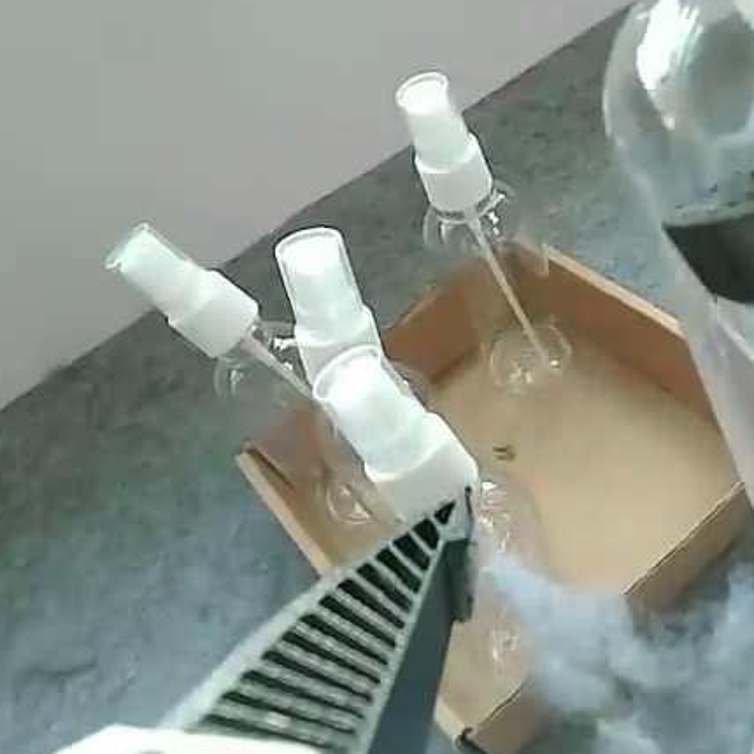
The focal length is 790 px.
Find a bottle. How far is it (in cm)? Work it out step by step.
Location: (256, 379)
Edges: (142, 225), (311, 440)
Size in pixels = √((311 - 142)² + (440 - 225)²) = 273 px
Actual size ≈ 9.2 cm
Distance from the camera = focal length · actual size / size in pixels = 790 · 9.2 / 273 = 26.6 cm
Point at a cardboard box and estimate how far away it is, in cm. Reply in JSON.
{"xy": [623, 460], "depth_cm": 30.8}
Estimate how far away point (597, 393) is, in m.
0.331
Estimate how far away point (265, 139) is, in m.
0.436
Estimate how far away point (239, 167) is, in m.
0.438
